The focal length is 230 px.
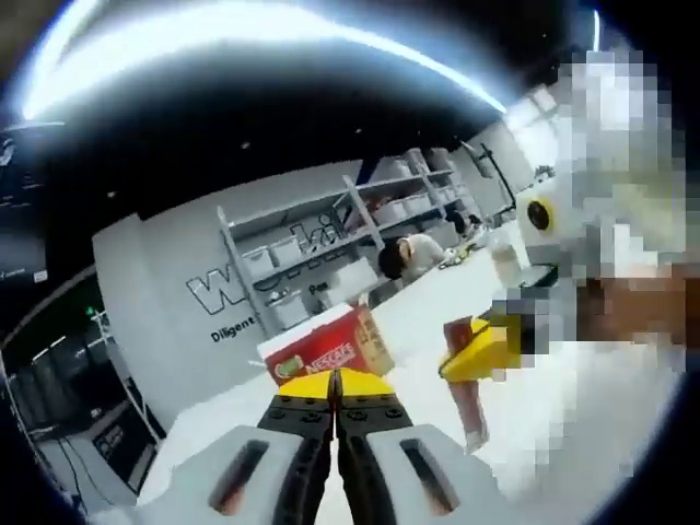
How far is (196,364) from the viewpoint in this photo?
1897 mm

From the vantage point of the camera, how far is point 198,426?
0.481 m

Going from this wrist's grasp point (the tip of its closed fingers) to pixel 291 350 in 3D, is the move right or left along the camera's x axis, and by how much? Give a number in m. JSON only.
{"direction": "left", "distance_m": 0.087}

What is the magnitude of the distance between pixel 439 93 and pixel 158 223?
13.298 feet

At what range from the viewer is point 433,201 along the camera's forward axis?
3.267 metres

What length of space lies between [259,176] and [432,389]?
118.77 inches

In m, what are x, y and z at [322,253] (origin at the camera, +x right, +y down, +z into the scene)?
(-0.192, -0.105, 2.224)

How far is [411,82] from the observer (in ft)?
6.800

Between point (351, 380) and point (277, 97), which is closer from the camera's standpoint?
point (351, 380)

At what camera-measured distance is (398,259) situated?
1656 millimetres

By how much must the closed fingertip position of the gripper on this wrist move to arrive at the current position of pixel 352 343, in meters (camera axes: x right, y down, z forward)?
(0.024, 0.109, 0.316)

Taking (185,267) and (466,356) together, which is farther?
(185,267)

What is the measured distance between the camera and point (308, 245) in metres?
2.831

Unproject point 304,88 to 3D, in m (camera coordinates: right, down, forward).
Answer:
(-0.346, -1.629, 1.661)

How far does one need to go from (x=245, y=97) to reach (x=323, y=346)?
2.018m

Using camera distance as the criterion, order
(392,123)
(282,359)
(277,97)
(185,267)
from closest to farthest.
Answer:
(282,359) < (277,97) < (185,267) < (392,123)

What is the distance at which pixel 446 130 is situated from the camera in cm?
369.3

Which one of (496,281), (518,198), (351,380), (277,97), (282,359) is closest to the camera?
(351,380)

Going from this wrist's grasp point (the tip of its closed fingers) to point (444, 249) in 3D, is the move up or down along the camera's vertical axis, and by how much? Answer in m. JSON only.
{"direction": "up", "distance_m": 0.170}

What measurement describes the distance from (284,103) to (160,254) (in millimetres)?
2045

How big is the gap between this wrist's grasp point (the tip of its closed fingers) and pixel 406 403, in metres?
0.289

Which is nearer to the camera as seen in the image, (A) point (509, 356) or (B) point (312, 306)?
(A) point (509, 356)

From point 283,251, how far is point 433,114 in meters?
3.196

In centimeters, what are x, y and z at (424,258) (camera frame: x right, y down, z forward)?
(66.2, -4.3, 176.4)

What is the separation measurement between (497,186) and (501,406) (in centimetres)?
473.2

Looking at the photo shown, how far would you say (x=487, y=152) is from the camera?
1.599 meters

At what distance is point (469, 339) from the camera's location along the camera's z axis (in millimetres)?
117
